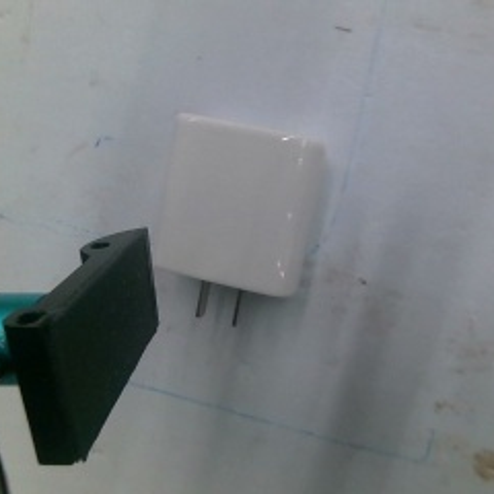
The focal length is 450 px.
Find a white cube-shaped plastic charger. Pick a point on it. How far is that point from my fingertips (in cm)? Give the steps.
Where the fingertips would meet: at (332, 276), depth ≈ 11.4 cm
White cube-shaped plastic charger: at (248, 169), depth ≈ 13.8 cm
Forward = object depth - fingertip depth = 13.8 - 11.4 = 2.4 cm
Right of the fingertips ≈ -2.4 cm
Down from the fingertips ≈ -3.1 cm
Straight-line distance = √(forward² + right² + down²) = √(2.4² + (-2.4)² + (-3.1)²) = 4.6 cm
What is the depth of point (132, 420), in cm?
17.3
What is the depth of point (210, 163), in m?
0.139
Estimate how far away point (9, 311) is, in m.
0.077
